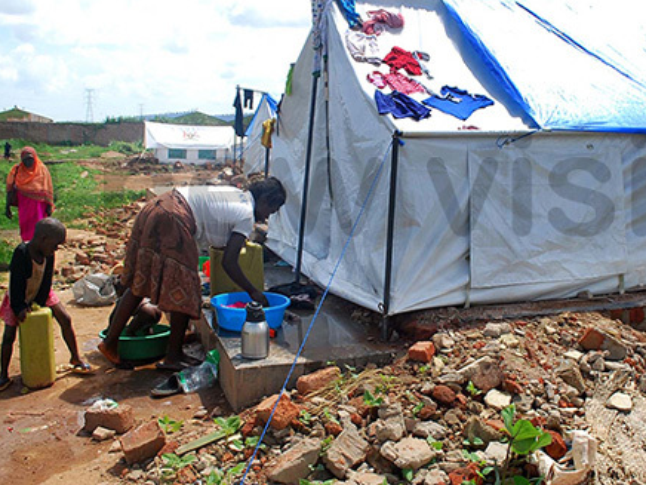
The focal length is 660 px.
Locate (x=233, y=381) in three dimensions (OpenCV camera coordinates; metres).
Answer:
(-0.56, 0.87, 4.22)

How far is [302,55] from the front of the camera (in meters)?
6.82

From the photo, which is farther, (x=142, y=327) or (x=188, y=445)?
(x=142, y=327)

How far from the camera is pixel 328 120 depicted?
20.2 ft

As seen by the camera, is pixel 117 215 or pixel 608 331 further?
pixel 117 215

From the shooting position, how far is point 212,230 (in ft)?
15.4

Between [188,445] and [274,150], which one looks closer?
[188,445]

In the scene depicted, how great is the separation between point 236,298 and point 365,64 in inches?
87.3

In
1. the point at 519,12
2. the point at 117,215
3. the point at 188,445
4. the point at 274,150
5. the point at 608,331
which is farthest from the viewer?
the point at 117,215

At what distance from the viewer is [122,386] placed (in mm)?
4668

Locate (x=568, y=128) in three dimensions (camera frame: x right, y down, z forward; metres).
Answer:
(1.93, -0.90, 5.03)

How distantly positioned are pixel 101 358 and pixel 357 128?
8.86ft

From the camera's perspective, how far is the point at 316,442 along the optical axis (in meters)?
3.39

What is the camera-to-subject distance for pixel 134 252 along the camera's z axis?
4.71 m

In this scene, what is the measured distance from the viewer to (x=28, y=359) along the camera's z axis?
4.50 metres

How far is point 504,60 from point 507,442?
3731 millimetres

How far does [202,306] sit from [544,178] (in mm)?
2889

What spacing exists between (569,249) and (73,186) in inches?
616

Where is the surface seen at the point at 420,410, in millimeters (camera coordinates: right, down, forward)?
(537, 923, 3619)

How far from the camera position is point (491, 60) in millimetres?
5727

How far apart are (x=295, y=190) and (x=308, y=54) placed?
4.85 feet

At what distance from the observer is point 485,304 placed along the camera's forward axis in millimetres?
5199

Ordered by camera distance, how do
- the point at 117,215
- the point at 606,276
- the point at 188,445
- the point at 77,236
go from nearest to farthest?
1. the point at 188,445
2. the point at 606,276
3. the point at 77,236
4. the point at 117,215
